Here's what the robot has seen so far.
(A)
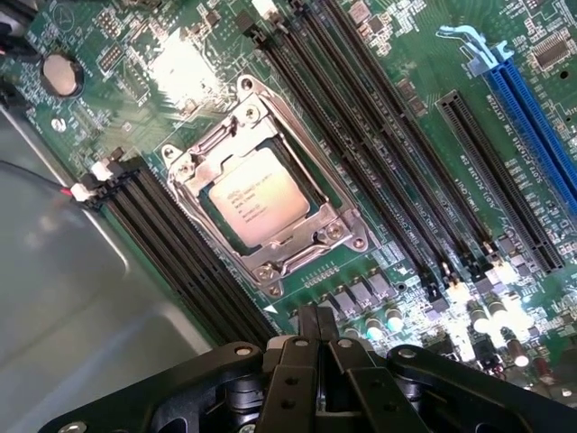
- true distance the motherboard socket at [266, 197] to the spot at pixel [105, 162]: 0.10 meters
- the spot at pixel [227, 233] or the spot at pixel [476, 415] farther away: the spot at pixel [227, 233]
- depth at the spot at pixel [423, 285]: 0.17 meters
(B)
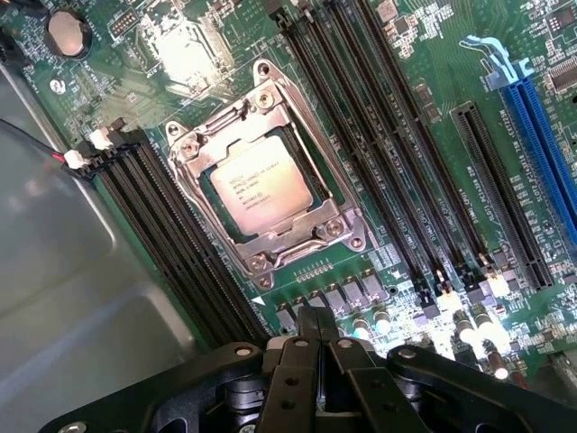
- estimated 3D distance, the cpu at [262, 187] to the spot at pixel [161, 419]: 0.12 meters
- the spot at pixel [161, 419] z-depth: 0.08 meters
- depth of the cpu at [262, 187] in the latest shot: 0.18 meters
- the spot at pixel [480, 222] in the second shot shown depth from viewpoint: 0.17 meters
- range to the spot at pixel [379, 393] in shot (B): 0.08 meters
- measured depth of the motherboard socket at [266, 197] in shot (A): 0.18 meters
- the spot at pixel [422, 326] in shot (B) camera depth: 0.19 meters
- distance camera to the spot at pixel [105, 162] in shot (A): 0.20 meters
